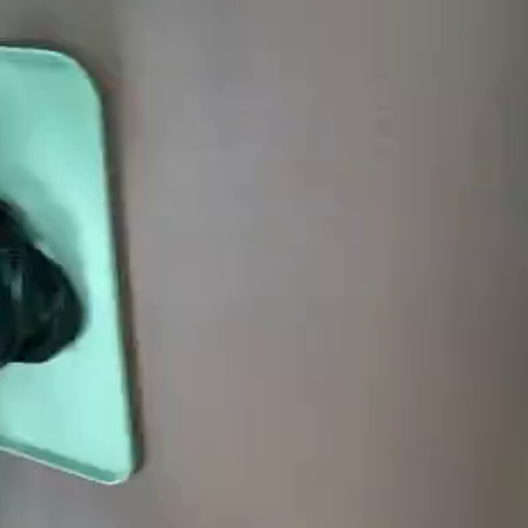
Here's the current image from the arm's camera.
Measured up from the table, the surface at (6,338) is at 5.4 cm.
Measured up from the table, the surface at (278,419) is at 0.0 cm.
